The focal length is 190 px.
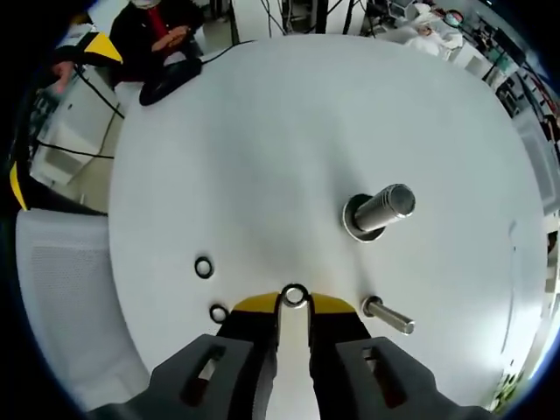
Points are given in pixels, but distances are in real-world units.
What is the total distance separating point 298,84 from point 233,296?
8.82 inches

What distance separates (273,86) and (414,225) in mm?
206

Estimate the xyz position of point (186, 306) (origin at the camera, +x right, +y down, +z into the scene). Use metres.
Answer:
(-0.086, 0.081, 0.130)

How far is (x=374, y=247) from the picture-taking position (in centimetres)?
13.7

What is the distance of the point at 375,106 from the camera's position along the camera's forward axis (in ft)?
0.551

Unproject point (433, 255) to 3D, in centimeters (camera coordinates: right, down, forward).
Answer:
(13.9, 4.0, 13.2)

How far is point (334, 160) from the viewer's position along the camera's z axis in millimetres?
153

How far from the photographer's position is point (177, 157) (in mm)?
160

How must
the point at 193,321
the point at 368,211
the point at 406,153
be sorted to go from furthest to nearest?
the point at 406,153
the point at 193,321
the point at 368,211

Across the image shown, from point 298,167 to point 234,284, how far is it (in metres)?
0.109

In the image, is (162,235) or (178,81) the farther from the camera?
(178,81)

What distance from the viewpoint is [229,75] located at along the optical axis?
0.185 metres

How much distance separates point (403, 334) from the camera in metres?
0.118

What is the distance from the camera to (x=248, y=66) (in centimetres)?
18.8

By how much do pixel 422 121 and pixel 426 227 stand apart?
13.7cm

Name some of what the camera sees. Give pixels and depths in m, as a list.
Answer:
- small bolt [389, 316]: 0.090 m
- washer [296, 294]: 0.122 m
- white table [262, 130]: 0.162 m
- large upright bolt [381, 211]: 0.088 m

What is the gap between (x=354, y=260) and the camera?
136 mm

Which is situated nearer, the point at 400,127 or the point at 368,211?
the point at 368,211
